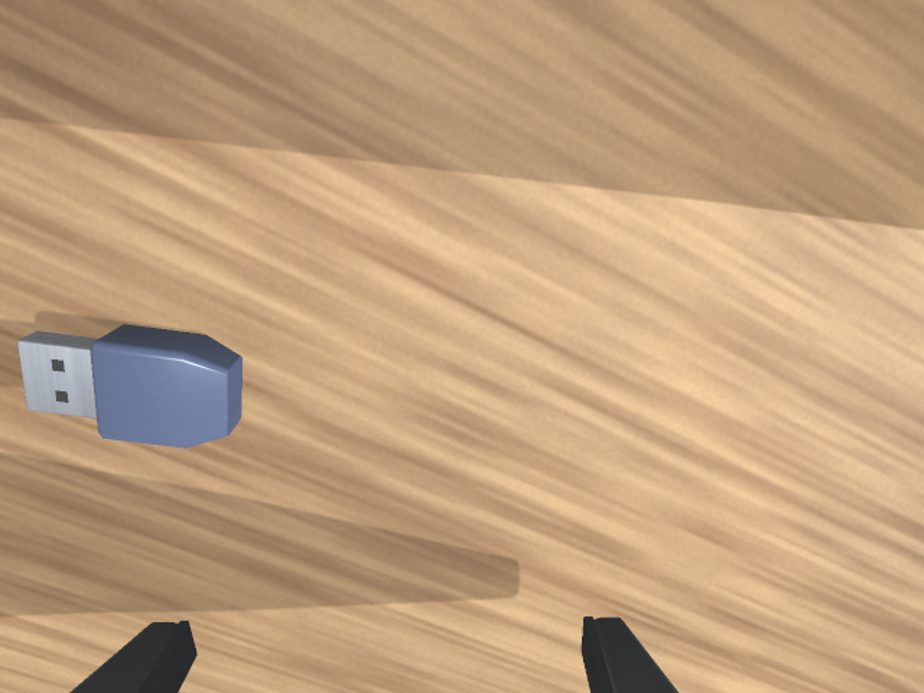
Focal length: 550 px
### Going 3 centimetres along the direction the fingers point: short of the spot at pixel (859, 430) still?
no

### Which way is the plug from the fingertips, left or right, and how far? (Unit: centimetres) Number only. Positive means right.
-3.5

### Do I correct left or right to get aligned with the spot at pixel (134, 298)?
left

### What forward distance along the gripper's axis separates the fingertips from the spot at pixel (134, 298)? (Unit: centimetres) Number only.
0.9

### Find the gripper displacement, left-right and up-down in the camera view, that aligns it with the spot at pixel (859, 430). (Unit: centimetres) Number only. Use signs: + is right and down.
(8.5, -3.6)

### Please tell me how far I should go up or down in the gripper frame to center on the plug. (Unit: centimetres) Number only. Positive means down.
-5.1

### Is the spot at pixel (778, 676) on the left or right of the gripper as seen in the photo?
right

